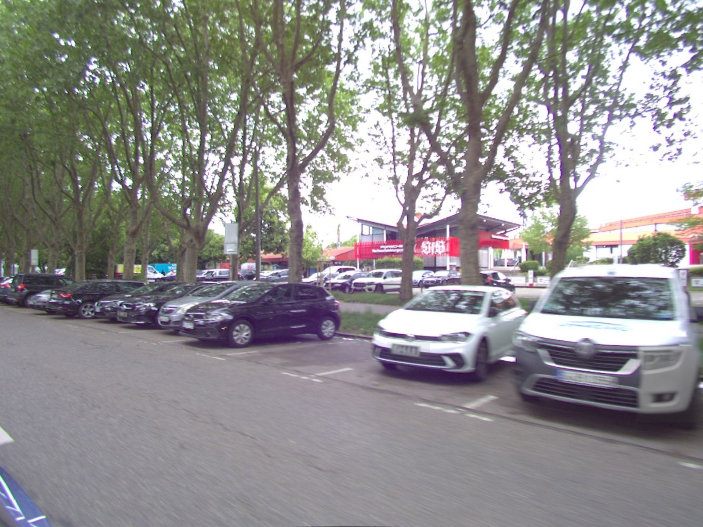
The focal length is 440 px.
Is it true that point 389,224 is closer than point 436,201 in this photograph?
No

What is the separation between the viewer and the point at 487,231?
52516mm

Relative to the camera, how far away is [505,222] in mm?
51500

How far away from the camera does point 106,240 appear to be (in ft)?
159

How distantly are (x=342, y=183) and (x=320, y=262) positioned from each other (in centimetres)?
1015

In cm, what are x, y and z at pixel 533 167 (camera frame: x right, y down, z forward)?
(1000, -513, 2420)

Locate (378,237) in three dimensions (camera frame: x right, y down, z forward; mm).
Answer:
(3086, -2920, 50841)

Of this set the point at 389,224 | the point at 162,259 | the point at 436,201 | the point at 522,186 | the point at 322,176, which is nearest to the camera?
the point at 522,186

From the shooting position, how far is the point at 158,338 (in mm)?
10938

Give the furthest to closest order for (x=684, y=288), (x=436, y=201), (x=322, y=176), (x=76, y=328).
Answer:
(x=322, y=176)
(x=436, y=201)
(x=76, y=328)
(x=684, y=288)

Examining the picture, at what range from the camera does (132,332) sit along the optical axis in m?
12.1

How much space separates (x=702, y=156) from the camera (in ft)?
94.0

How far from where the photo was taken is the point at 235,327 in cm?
916

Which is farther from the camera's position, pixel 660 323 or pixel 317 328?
pixel 317 328

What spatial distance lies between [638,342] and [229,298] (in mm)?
8727

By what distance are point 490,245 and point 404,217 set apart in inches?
1360

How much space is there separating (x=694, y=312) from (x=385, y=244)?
43845 millimetres

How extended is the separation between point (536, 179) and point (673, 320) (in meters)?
21.5

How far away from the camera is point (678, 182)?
3127cm

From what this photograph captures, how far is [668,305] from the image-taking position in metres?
6.12

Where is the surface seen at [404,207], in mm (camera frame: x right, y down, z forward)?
(2446, -2496, 20126)

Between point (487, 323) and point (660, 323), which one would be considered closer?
point (660, 323)

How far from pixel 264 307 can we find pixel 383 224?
4241 centimetres
